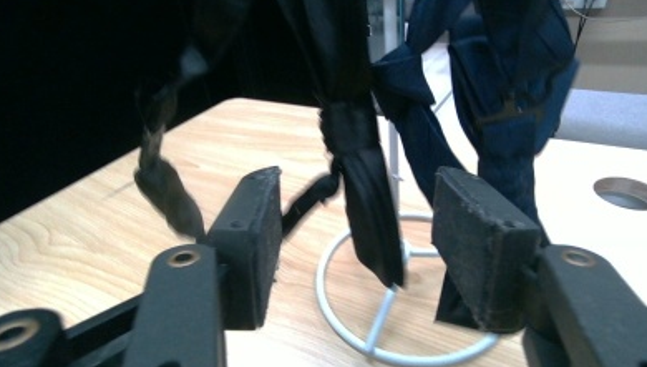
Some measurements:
Operator: What distance is the spot at pixel (528, 35) from the camera at?
Robot: 112 millimetres
Operator: Need depth of the spot at pixel (596, 20) from the camera.
Robot: 1082 millimetres
Operator: Depth to the knotted black strap at (355, 156), please.
Robot: 113 millimetres
